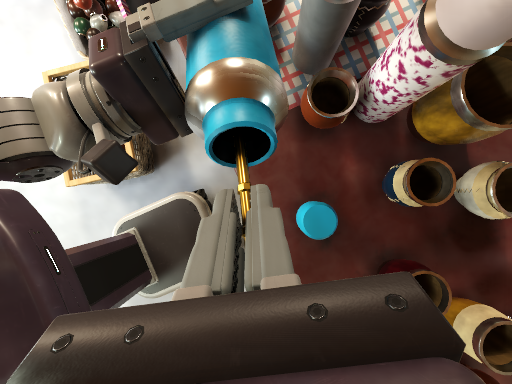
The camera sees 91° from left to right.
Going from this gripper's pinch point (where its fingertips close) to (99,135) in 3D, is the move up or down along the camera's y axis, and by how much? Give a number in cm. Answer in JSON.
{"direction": "up", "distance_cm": 5.3}

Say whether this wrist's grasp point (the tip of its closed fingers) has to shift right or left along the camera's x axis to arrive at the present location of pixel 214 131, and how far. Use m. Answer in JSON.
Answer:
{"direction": "left", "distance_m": 0.021}

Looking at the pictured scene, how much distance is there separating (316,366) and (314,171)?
52.4cm

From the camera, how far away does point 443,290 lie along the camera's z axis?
0.444m

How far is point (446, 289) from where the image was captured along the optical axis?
0.437 metres

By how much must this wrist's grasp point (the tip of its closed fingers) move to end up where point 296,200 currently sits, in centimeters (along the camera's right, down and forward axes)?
(9.6, 1.0, 40.1)

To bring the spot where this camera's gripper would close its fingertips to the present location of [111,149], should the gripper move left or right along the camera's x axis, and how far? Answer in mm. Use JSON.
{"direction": "left", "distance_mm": 91}

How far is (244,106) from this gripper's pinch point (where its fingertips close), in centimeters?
6.7

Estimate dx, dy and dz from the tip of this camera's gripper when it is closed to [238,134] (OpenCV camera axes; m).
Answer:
(-0.007, -0.052, 0.032)

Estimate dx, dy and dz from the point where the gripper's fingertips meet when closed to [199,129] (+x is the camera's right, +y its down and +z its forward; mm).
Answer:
(-37, -57, 39)

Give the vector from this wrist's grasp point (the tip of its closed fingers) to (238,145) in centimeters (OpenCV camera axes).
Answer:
(-0.6, -4.3, 2.8)

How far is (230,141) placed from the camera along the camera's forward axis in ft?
0.746

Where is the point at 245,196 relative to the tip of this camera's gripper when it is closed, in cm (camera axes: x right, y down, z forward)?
(-0.1, -0.6, 0.8)

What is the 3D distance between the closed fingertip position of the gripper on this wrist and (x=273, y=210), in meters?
0.039

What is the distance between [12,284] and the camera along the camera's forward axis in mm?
358

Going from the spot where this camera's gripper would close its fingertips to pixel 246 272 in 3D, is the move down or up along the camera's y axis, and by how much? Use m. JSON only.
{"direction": "down", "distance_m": 0.019}

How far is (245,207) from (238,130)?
6.4 cm

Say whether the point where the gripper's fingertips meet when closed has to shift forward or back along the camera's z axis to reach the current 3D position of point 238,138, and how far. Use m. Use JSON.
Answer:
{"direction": "forward", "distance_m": 0.030}

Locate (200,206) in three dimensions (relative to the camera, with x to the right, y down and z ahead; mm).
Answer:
(-247, 64, 1111)
